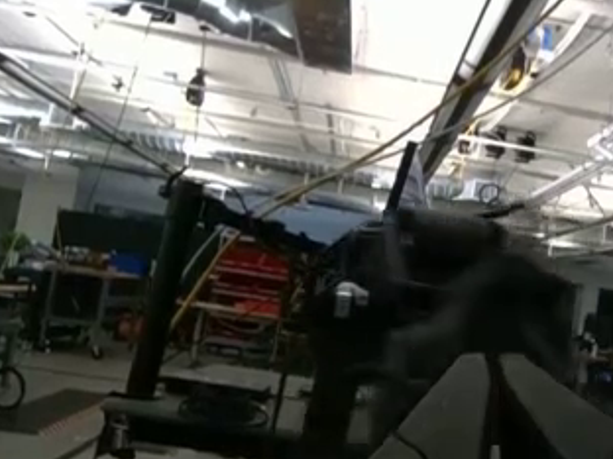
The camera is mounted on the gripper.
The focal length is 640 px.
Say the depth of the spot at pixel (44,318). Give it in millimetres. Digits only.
5920
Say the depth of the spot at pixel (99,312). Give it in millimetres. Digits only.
6050
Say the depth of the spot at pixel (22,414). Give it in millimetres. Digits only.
4911
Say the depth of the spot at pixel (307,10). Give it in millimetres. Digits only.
3800
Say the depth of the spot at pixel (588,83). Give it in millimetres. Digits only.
3986
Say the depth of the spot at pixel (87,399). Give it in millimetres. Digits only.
5549
